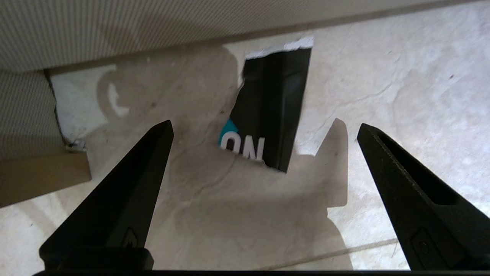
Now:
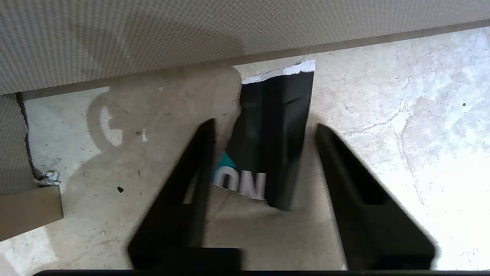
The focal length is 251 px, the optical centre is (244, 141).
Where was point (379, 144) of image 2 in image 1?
[372, 114]
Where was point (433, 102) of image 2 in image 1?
[423, 74]
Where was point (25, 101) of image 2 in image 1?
[52, 76]
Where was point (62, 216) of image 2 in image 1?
[90, 178]
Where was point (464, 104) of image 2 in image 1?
[451, 76]
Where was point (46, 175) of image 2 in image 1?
[74, 143]
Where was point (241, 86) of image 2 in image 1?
[245, 60]
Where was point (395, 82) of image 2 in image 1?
[388, 56]
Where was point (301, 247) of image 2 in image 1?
[300, 205]
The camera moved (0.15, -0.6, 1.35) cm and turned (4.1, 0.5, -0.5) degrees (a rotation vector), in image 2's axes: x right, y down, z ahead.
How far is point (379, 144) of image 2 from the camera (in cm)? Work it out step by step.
Same point in image 1: (372, 114)
Lens distortion: small
Without the rotation = (372, 114) rotated by (-4.1, -0.5, 0.5) degrees = (369, 133)
Shift in y = 133 - 144 = -11 px
Pixels from centre = 133 - 141 = -8 px
Depth = (focal length * move down - pixels from centre * move ahead) / shift = (251 * (-0.6) - (-8) * 1.35) / (-11) = (-150.6 - (-10.8)) / (-11) = -139.8 / (-11) = 12.7 cm
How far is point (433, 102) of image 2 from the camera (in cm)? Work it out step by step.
Same point in image 1: (423, 74)
Lens distortion: small
Without the rotation = (423, 74) rotated by (-4.1, -0.5, 0.5) degrees = (417, 95)
Shift in x = 417 - 433 = -16 px
Pixels from centre = 417 - 244 = 173 px
Depth = (focal length * move right - pixels from centre * move ahead) / shift = (251 * 0.15 - 173 * 1.35) / (-16) = (37.65 - 233.55) / (-16) = -195.9 / (-16) = 12.2 cm
